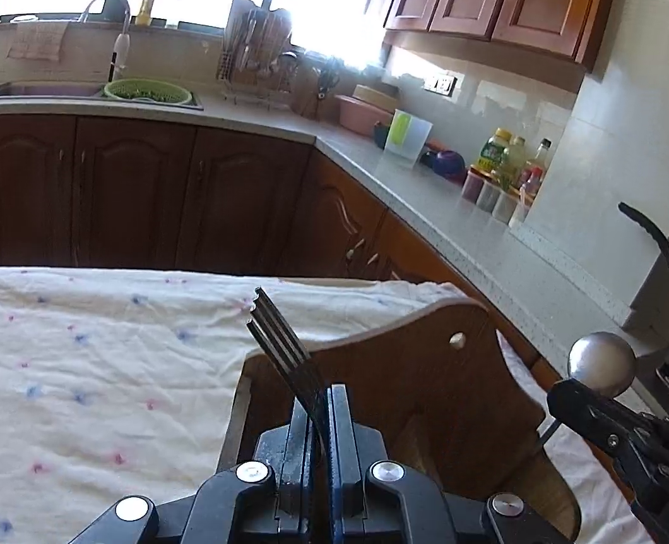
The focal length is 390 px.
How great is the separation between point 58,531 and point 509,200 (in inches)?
41.18

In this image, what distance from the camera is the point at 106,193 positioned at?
0.976 meters

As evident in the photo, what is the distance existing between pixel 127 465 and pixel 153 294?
0.184 metres

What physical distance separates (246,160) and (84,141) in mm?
483

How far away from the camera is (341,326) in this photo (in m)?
0.408

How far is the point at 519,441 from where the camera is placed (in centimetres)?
15.8

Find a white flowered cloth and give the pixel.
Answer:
(18, 388)

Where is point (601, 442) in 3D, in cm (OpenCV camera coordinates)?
(11.1, 6.7, 12.1)

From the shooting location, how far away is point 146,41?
1179 mm

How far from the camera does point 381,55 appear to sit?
174.2 centimetres

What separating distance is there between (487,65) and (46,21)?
1.675m

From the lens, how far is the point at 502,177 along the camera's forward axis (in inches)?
42.00

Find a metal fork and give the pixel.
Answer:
(283, 347)

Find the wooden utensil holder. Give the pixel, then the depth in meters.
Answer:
(423, 388), 0.144 meters

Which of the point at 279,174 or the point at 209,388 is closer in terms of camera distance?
the point at 209,388

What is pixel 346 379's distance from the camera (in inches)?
5.53

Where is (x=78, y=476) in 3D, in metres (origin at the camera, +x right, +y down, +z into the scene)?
(-0.159, 0.125, 0.179)

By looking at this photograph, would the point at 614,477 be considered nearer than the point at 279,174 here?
Yes

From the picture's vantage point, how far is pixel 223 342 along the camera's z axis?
0.333 meters

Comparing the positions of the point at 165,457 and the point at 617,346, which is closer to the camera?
the point at 617,346
